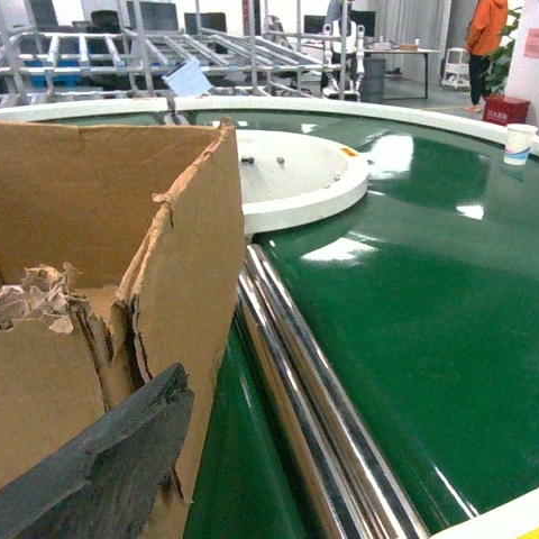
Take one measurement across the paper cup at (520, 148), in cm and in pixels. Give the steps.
Actual span ~ 9.8 cm
Opposite edges: (519, 164), (522, 123)
Apparent span = sqrt((522 - 519)**2 + (164 - 123)**2) = 41 px
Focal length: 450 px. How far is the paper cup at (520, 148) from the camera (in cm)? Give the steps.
Distance from the camera = focal length * actual span / apparent span = 450 * 9.8 / 41 = 107.6 cm
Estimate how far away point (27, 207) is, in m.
0.465
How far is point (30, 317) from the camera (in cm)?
15.6
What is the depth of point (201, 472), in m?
0.335
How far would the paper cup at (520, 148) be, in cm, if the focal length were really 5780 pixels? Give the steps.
Distance from the camera = focal length * actual span / apparent span = 5780 * 9.8 / 41 = 1381.6 cm
